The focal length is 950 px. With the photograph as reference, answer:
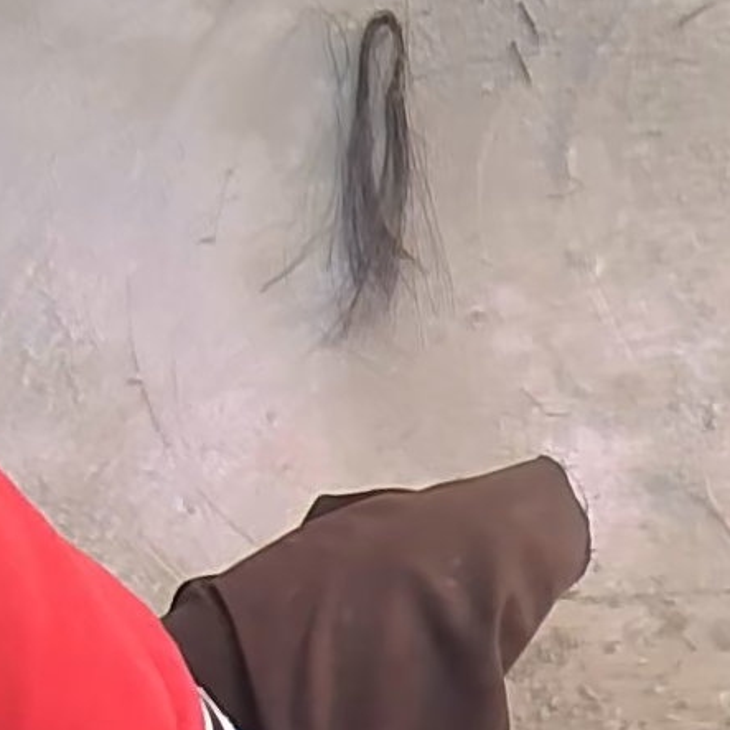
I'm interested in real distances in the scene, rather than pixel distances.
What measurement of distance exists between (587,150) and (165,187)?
1.643 feet

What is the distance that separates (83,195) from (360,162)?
1.109 ft

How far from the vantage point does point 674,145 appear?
1.103 m

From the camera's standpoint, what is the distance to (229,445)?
3.186ft

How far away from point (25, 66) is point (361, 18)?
480 millimetres

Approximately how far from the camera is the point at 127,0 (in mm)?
1487

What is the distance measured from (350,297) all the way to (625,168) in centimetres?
35.9

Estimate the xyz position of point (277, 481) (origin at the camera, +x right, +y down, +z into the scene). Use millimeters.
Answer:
(-84, 116, 939)

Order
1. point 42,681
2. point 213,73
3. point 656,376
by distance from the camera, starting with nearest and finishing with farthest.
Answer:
point 42,681 < point 656,376 < point 213,73

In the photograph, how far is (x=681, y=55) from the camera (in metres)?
1.167

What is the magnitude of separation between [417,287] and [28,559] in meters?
0.789

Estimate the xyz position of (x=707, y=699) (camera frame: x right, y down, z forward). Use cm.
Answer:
(29.6, 28.9, 77.4)

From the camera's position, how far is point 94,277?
43.61 inches

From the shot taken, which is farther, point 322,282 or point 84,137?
point 84,137

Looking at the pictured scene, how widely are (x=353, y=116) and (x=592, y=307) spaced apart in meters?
0.406

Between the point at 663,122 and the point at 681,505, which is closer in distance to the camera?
the point at 681,505

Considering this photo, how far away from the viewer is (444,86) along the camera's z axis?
1235mm

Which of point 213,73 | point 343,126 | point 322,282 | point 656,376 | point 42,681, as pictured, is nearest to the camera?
point 42,681

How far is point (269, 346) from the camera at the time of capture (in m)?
1.024

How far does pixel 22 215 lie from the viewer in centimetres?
120.7

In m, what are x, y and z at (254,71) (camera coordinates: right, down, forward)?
(-0.141, -0.384, 1.310)

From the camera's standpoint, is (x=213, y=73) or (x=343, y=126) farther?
(x=213, y=73)

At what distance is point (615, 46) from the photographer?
1185 millimetres
